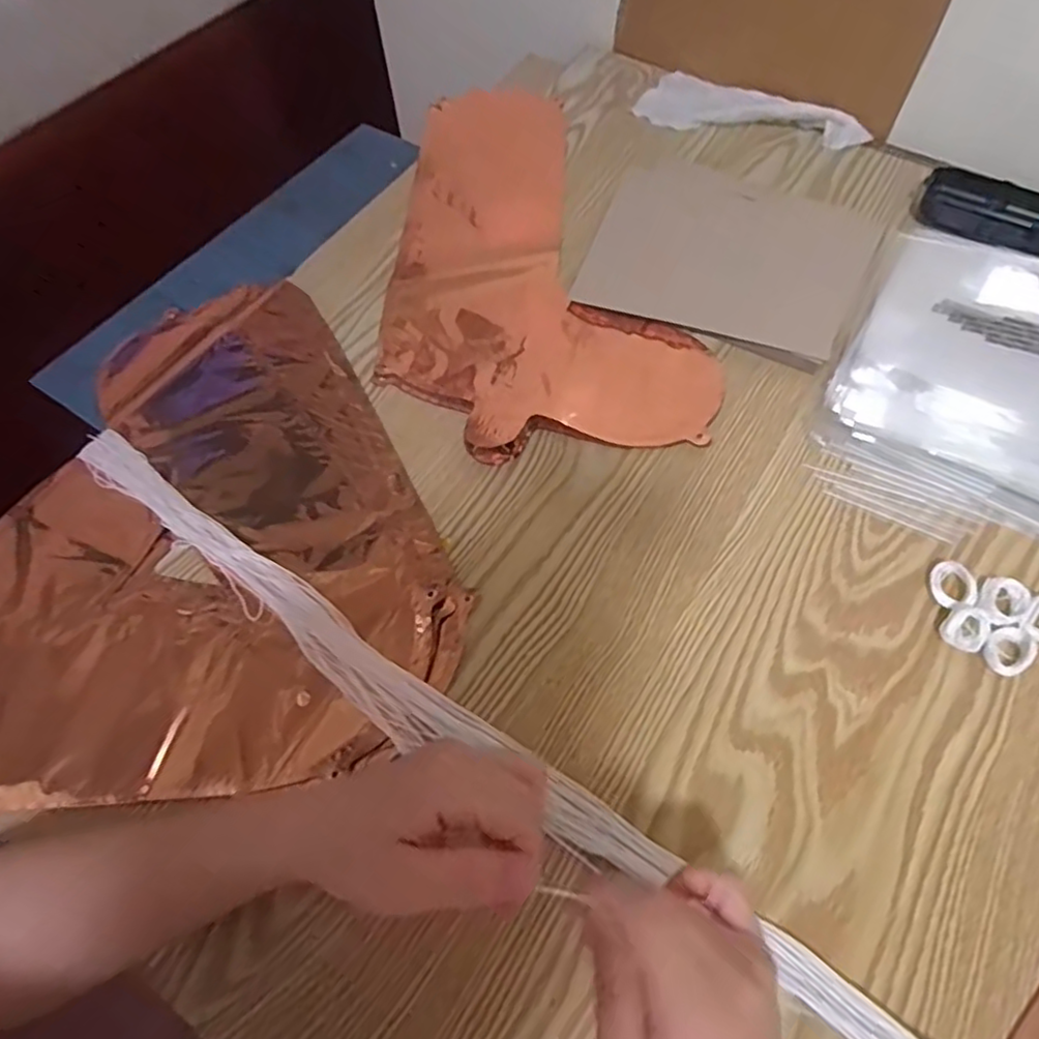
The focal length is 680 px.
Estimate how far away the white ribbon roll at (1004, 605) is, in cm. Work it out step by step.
Endpoints: (978, 600), (1031, 600)
True size ≈ 3.0 cm
Size in pixels = 1031 − 978 = 53 px
Depth = focal length × true size ÷ size in pixels = 680 × 3.0 ÷ 53 = 38.5 cm
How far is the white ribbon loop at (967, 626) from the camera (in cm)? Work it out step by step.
Endpoints: (938, 629), (990, 629)
True size ≈ 2.9 cm
Size in pixels = 990 − 938 = 52 px
Depth = focal length × true size ÷ size in pixels = 680 × 2.9 ÷ 52 = 37.9 cm
